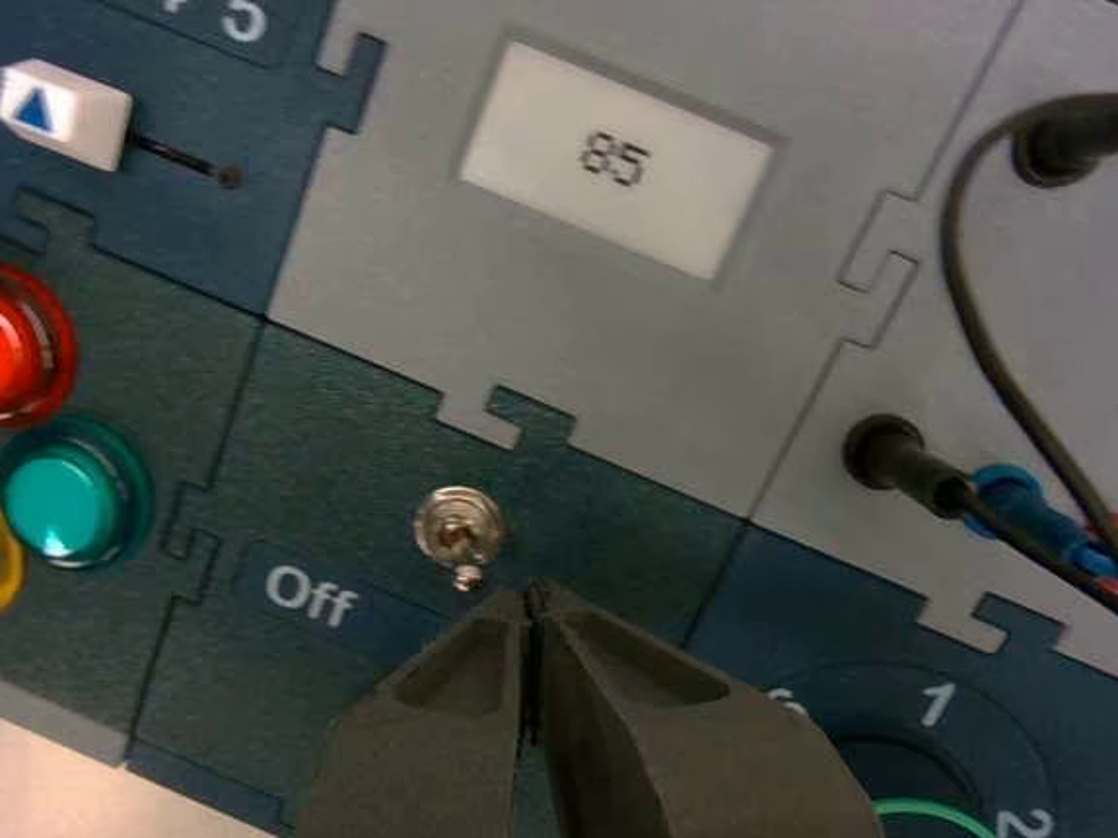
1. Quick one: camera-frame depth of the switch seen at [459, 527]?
16.1 centimetres
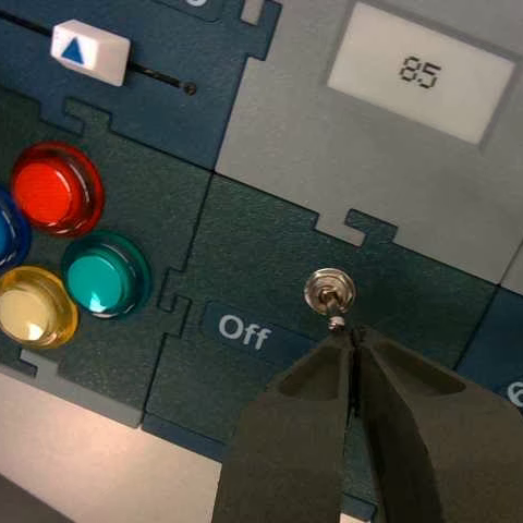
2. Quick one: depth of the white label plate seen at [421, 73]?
13.5 centimetres
